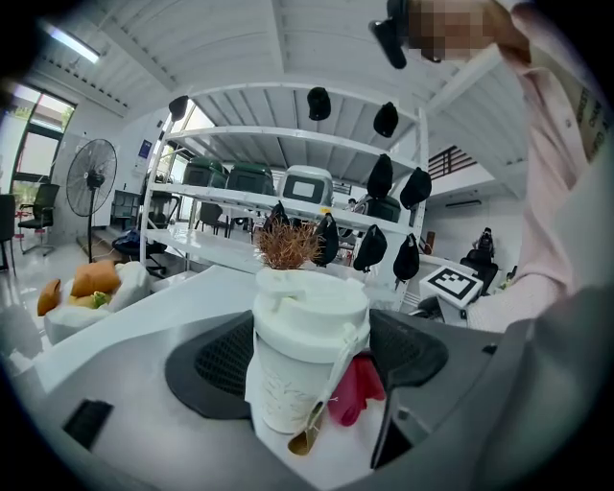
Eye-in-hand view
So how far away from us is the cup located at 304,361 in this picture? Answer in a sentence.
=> Measured from the camera, the cup located at 304,361 is 2.3 inches away.
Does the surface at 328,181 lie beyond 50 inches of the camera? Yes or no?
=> no
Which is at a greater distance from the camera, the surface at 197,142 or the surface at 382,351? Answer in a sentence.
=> Depth comparison of the surface at 197,142 and the surface at 382,351: the farther is the surface at 197,142.
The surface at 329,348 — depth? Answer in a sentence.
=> In camera coordinates, the surface at 329,348 has a depth of 2.3 inches.
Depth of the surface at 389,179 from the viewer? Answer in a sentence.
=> From the lens, the surface at 389,179 is about 26.6 inches away.
